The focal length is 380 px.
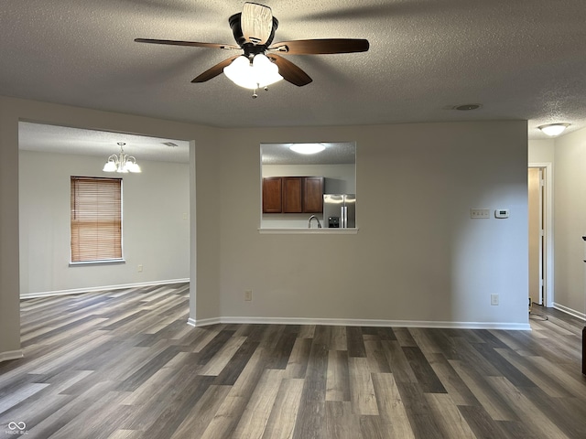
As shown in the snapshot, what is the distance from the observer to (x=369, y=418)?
239 centimetres

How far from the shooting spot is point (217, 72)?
2.28 m

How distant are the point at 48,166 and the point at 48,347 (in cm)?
382

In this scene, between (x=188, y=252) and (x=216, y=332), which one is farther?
(x=188, y=252)

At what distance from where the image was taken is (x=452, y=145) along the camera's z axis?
14.4 ft

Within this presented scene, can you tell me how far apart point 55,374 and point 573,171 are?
606 cm

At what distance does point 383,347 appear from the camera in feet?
12.3

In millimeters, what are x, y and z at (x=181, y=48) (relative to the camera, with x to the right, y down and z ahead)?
(-707, -1091, 2441)

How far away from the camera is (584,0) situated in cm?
188

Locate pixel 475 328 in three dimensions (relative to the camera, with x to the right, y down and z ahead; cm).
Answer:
(207, 124, 434)

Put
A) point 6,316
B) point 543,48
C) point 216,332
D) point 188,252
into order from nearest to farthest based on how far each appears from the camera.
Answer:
1. point 543,48
2. point 6,316
3. point 216,332
4. point 188,252

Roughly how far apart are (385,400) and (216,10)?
103 inches

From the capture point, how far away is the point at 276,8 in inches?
78.6

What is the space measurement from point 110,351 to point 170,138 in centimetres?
234

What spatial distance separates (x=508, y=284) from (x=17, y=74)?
5.08 m

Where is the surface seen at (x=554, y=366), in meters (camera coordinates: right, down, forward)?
(2.20, 1.24, 3.23)

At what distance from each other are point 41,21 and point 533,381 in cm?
403

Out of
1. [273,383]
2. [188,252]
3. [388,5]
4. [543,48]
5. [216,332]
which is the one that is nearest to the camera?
[388,5]

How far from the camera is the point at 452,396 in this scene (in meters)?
2.67

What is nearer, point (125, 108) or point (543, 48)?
point (543, 48)

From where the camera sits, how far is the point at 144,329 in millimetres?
4348

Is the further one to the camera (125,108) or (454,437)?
(125,108)

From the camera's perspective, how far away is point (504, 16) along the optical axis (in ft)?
6.70
